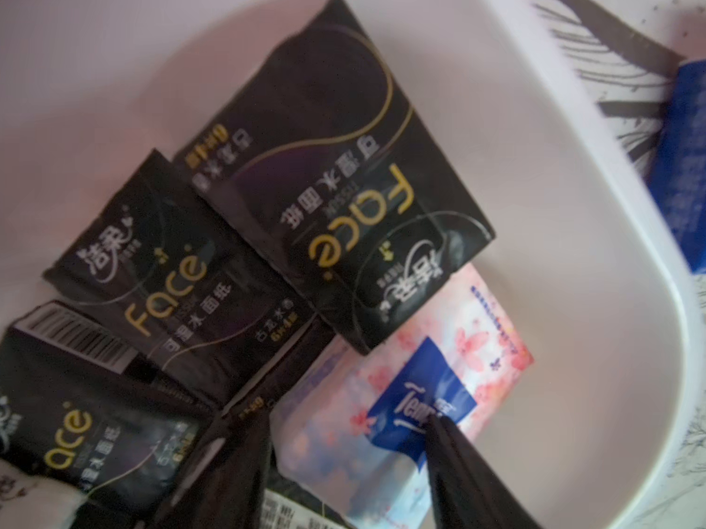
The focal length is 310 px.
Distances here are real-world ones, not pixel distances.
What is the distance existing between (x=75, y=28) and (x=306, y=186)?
0.09 metres

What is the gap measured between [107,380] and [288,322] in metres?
0.05

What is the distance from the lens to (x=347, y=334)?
0.252 ft

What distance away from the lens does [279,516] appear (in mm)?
90

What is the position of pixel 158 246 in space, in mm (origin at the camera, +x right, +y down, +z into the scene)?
(-52, -5, 84)

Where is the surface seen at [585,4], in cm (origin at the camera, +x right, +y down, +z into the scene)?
(8.4, -8.8, 11.2)

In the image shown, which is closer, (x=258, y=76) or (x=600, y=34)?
(x=258, y=76)

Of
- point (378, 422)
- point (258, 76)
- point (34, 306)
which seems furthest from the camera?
point (34, 306)

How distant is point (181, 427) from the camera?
0.324 ft

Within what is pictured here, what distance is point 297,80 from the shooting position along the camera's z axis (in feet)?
0.20

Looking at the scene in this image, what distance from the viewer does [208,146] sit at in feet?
0.20

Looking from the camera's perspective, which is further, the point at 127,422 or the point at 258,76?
the point at 127,422

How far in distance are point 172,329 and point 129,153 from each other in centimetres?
5.5

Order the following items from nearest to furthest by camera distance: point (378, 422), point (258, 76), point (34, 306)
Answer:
1. point (258, 76)
2. point (378, 422)
3. point (34, 306)

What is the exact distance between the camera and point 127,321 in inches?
3.42

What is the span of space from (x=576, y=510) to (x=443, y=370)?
0.05 meters

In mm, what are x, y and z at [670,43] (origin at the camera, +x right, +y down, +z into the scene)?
(122, -80, 120)

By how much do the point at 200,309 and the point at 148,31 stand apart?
7.9 cm

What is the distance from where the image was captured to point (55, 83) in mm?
91

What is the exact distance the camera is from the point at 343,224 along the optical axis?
6.7 cm

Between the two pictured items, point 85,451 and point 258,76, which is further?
point 85,451

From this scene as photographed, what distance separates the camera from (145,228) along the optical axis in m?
0.08
